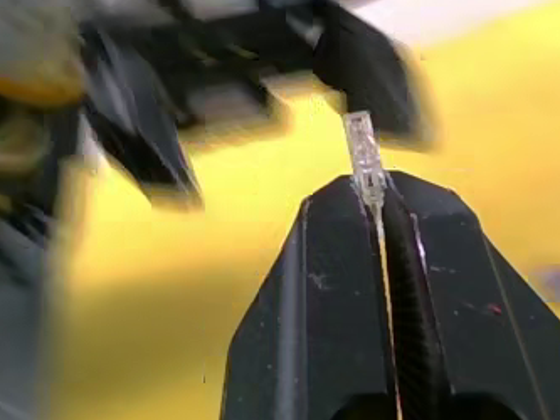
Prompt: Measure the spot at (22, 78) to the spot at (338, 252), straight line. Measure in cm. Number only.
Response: 25.8

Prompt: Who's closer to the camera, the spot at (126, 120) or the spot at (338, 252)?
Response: spot at (338, 252)

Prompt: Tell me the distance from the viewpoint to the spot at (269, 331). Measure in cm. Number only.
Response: 6.6

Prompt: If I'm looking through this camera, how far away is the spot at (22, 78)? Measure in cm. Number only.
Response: 29.1

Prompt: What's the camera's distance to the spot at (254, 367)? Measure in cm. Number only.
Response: 6.4

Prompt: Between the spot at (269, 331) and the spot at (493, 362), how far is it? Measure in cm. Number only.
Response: 2.1

